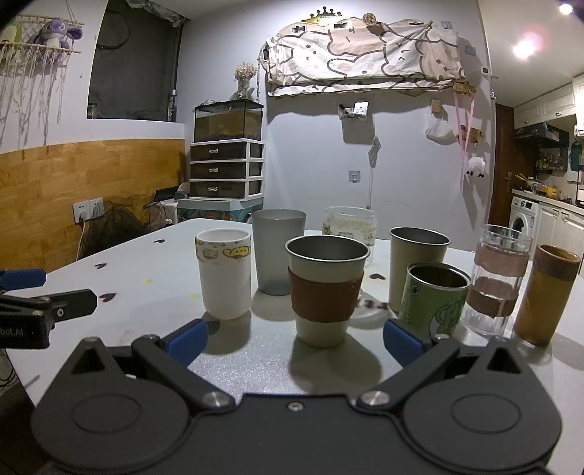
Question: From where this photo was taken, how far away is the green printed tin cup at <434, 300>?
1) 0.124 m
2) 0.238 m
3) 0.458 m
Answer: 2)

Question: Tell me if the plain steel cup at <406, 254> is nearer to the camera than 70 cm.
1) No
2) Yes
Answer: 2)

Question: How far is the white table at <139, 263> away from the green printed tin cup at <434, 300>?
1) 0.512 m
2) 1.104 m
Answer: 1)

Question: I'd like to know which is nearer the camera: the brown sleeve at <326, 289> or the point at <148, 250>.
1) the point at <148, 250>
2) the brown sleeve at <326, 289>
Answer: 2)

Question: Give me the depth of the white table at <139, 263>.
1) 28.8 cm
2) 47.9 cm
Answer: 2)

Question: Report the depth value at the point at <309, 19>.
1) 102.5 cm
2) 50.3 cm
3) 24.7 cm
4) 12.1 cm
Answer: 1)

